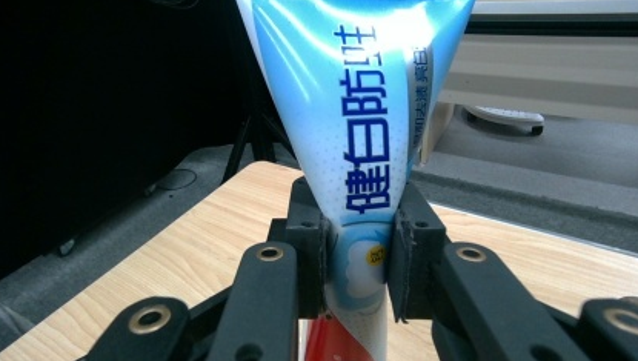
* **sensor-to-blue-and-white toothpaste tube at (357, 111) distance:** 7.2 cm
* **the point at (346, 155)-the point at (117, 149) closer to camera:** the point at (346, 155)
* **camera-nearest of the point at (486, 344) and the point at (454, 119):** the point at (486, 344)
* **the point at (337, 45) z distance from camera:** 7.1 cm
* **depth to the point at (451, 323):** 6.8 cm
